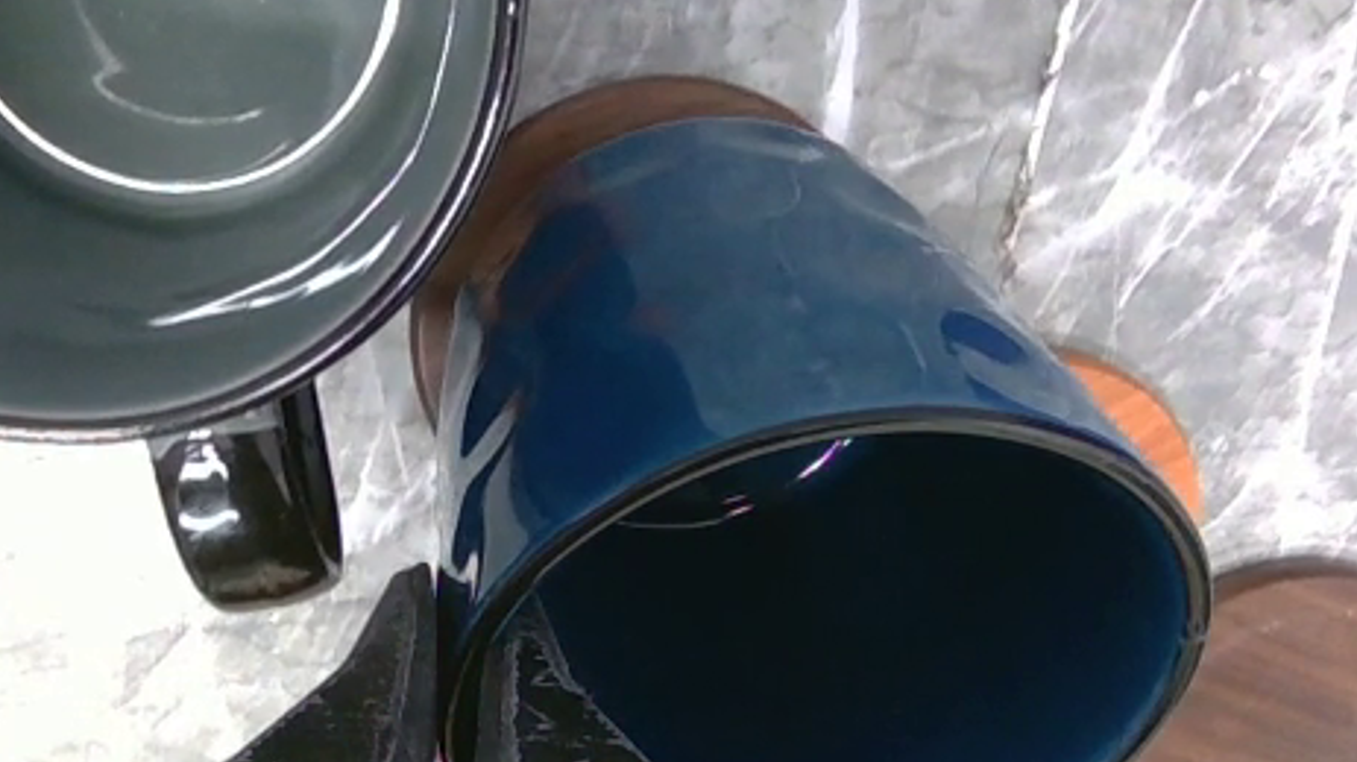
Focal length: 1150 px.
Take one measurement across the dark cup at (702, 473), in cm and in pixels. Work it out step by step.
Physical size ≈ 7.9 cm
Edge pixels: (445, 470), (1158, 480)
Apparent size = √((1158 − 445)² + (480 − 470)²) = 713 px
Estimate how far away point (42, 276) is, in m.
0.147
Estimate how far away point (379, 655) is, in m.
0.112
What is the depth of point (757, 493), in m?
0.213
